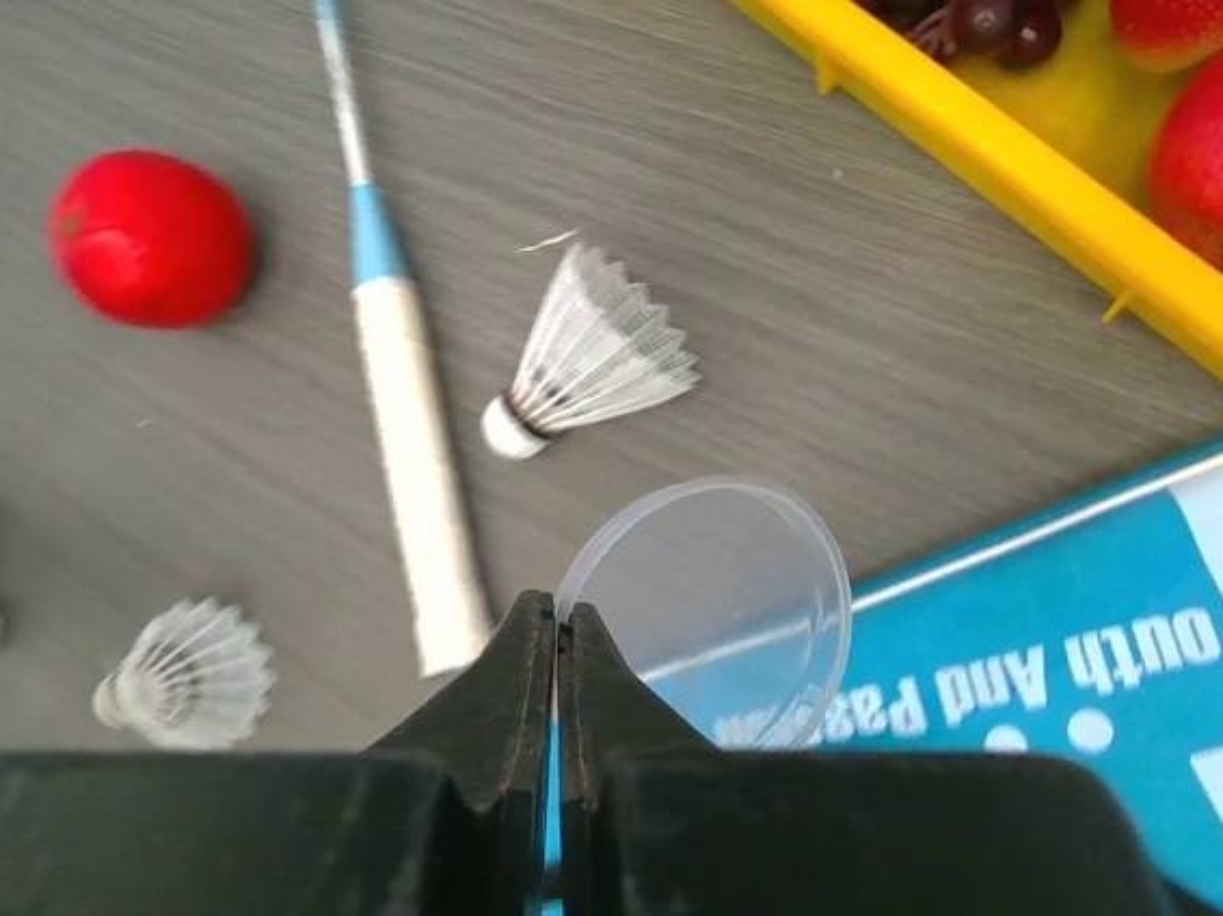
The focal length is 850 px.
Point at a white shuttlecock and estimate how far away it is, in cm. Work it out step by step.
Location: (601, 357)
Edge pixels: (527, 341), (655, 406)
Apparent size = sqrt((655 - 527)^2 + (406 - 341)^2) = 144 px
Physical size ≈ 5.1 cm
Distance from the camera = focal length * physical size / apparent size = 850 * 5.1 / 144 = 30.1 cm
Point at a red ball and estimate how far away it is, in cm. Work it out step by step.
Location: (150, 236)
Edge pixels: (135, 322), (168, 157)
Apparent size = sqrt((168 - 135)^2 + (322 - 157)^2) = 168 px
Physical size ≈ 6.9 cm
Distance from the camera = focal length * physical size / apparent size = 850 * 6.9 / 168 = 34.9 cm
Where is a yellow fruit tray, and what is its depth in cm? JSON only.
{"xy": [1038, 173], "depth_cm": 22.4}
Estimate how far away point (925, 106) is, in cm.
23.6
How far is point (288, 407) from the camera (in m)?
0.380
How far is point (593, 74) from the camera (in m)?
0.340
